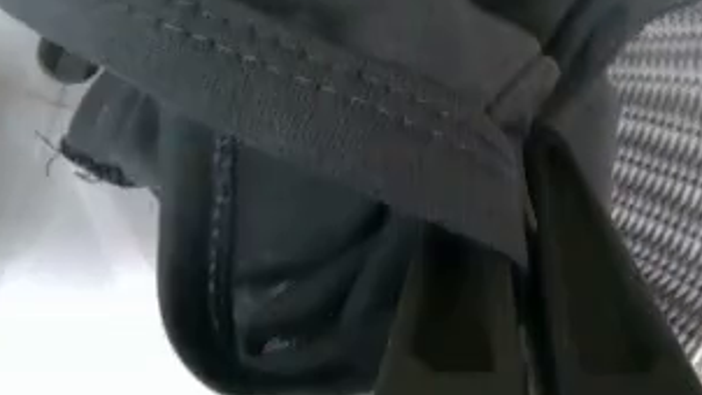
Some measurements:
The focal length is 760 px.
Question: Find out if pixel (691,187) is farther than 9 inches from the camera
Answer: Yes

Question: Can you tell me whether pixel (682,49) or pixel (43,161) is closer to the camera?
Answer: Pixel (682,49)

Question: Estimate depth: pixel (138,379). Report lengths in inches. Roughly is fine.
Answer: About 25 inches

